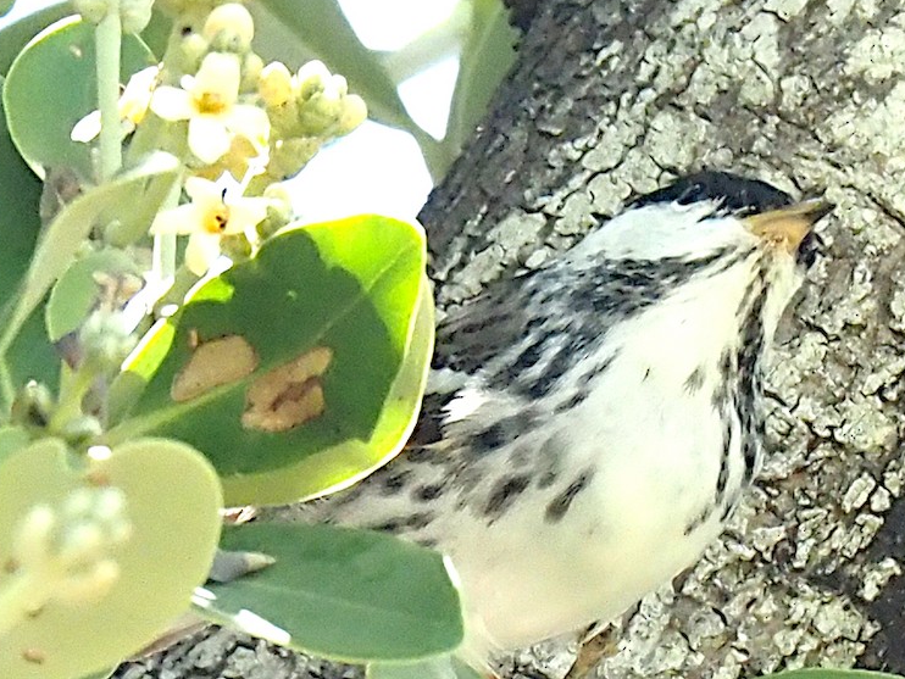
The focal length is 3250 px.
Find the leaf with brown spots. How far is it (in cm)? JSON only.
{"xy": [290, 361], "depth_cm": 44.0}
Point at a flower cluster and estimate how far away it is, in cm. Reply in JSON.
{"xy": [206, 59], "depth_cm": 42.1}
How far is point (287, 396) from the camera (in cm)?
44.1
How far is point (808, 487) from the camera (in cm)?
62.6
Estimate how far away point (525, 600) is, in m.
0.611
